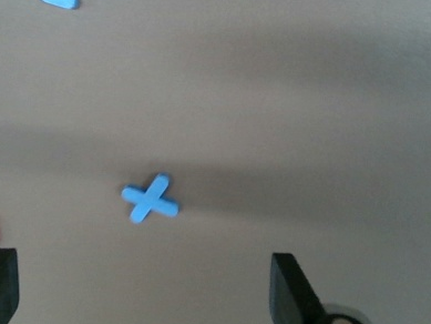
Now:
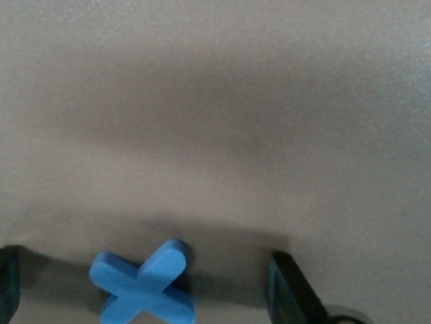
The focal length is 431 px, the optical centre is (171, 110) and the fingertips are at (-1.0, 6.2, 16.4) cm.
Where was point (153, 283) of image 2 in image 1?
[154, 194]
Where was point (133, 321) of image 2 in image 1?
[147, 215]
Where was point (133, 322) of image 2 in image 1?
[147, 216]
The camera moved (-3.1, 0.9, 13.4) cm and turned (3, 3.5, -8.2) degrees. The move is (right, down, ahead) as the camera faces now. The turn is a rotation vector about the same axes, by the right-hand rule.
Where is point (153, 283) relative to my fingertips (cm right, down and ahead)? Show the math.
Match in image 1: (154, 194)
Lens distortion: small
With the camera's turn undone = (154, 194) rotated by (-3, -3.5, 8.2) degrees = (114, 213)
Disparity in y = 213 - 283 = -70 px
Pixels from centre = 213 - 110 = 103 px
Depth = (focal length · move down - pixels from centre · move ahead) / disparity = (431 · 0.9 - 103 · 13.4) / (-70) = (387.9 - 1380.2) / (-70) = -992.3 / (-70) = 14.2 cm
Right of the camera = (x - centre x) · depth / focal length = (153 - 171) · 14.2 / 431 = -0.6 cm
Down from the camera = (y - centre y) · depth / focal length = (283 - 110) · 14.2 / 431 = 5.7 cm
Offset = (right, down, depth) - fingertips = (-0.6, 5.7, 14.2) - (-1.0, 6.2, 16.4) = (0.4, -0.5, -2.2) cm
If I closed now, would that point be between the fingertips? yes
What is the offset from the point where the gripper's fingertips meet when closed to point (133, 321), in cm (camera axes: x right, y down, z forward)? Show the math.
Match in image 1: (147, 215)
Lens distortion: small
With the camera's turn undone = (147, 215) rotated by (-3, -3.5, 8.2) degrees = (103, 233)
Disparity in y = 233 - 321 = -88 px
Pixels from centre = 233 - 110 = 123 px
Depth = (focal length · move down - pixels from centre · move ahead) / disparity = (431 · 0.9 - 123 · 13.4) / (-88) = (387.9 - 1648.2) / (-88) = -1260.3 / (-88) = 14.3 cm
Right of the camera = (x - centre x) · depth / focal length = (133 - 171) · 14.3 / 431 = -1.3 cm
Down from the camera = (y - centre y) · depth / focal length = (321 - 110) · 14.3 / 431 = 7.0 cm
Offset = (right, down, depth) - fingertips = (-1.3, 7.0, 14.3) - (-1.0, 6.2, 16.4) = (-0.3, 0.8, -2.1) cm
If I closed now, would that point be between the fingertips? yes
